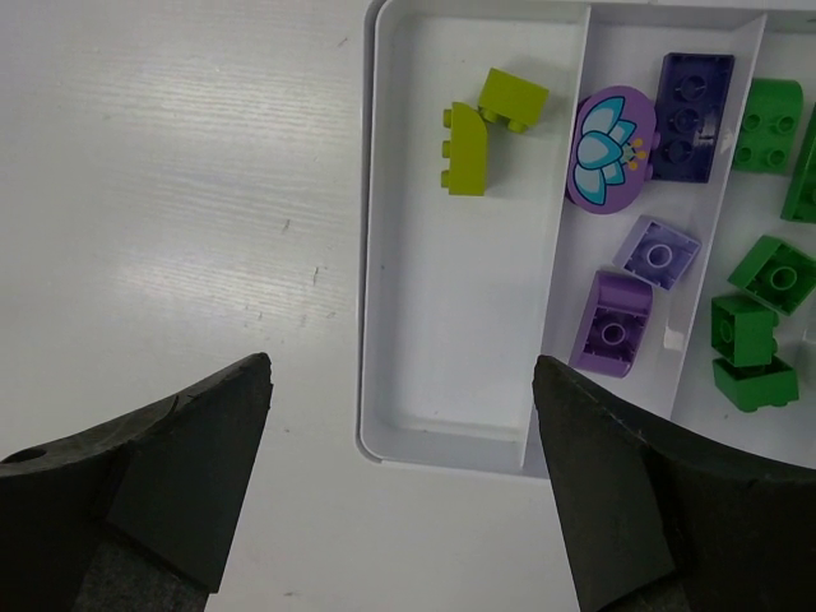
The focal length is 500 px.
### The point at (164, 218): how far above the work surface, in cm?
approximately 0.0cm

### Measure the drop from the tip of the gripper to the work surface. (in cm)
approximately 17.4cm

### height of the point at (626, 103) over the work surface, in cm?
approximately 3.5cm

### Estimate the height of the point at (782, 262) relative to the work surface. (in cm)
approximately 2.2cm

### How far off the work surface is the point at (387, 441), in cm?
approximately 2.4cm

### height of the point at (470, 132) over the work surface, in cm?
approximately 3.5cm

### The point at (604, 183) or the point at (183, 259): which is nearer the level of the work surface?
the point at (183, 259)

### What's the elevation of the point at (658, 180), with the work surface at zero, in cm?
approximately 1.8cm

